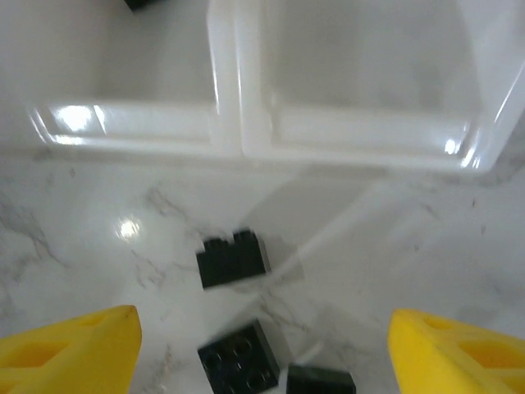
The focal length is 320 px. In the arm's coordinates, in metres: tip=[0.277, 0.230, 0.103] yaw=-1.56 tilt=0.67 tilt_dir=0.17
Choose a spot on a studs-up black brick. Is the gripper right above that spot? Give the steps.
Studs-up black brick: at (305, 379)
Where the gripper would land: (284, 301)
Gap right in the image ≈ 0.011 m
Gap up in the image ≈ -0.033 m
Image right, in the arm's axes = (cos(yaw), sin(yaw)) = (cos(-1.56), sin(-1.56)) = (0.011, -1.000)
Image up, in the arm's axes = (-sin(yaw), cos(yaw)) = (1.000, 0.011)
Move = gap right * image right + gap up * image up = 0.011 * (0.011, -1.000) + (-0.033) * (1.000, 0.011) = (-0.033, -0.011) m
New position = tip + move = (0.277, 0.230) + (-0.033, -0.011) = (0.244, 0.219) m
Length of the move = sqrt((-0.033)^2 + (-0.011)^2) = 0.035 m
Lined up (within 0.02 m)? 0.035 >= 0.02, so no
